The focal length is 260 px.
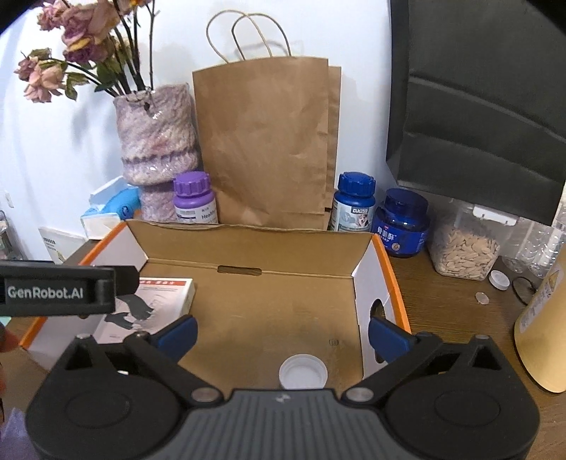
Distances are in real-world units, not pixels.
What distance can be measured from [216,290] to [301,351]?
0.417ft

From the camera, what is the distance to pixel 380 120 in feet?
1.085

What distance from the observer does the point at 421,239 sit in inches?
13.43

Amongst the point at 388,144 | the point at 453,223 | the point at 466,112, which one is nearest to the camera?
the point at 466,112

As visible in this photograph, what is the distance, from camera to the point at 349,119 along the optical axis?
344 mm

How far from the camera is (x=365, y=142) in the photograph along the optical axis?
1.174 feet

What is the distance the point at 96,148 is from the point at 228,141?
0.410 metres

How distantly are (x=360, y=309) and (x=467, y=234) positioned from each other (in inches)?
7.16

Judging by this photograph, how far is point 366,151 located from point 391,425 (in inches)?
15.36

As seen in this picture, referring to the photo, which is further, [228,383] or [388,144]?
[388,144]

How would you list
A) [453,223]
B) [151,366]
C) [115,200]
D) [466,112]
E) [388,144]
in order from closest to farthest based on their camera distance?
[151,366] → [466,112] → [453,223] → [388,144] → [115,200]

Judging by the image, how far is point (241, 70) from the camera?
0.276m

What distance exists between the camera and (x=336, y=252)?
0.304 m

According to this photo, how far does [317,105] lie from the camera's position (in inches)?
11.35

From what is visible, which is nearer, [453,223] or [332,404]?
[332,404]

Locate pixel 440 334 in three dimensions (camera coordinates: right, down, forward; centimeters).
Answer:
(17.8, 8.9, 25.0)

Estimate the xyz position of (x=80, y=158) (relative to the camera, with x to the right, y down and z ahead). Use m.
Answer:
(-0.537, -0.256, 0.505)

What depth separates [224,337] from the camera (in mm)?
254

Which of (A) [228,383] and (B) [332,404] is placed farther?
(A) [228,383]

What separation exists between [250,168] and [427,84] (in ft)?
0.819

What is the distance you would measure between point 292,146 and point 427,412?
322mm

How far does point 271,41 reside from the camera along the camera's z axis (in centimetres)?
29.5

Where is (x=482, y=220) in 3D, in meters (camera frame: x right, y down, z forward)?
(0.258, -0.044, 0.268)
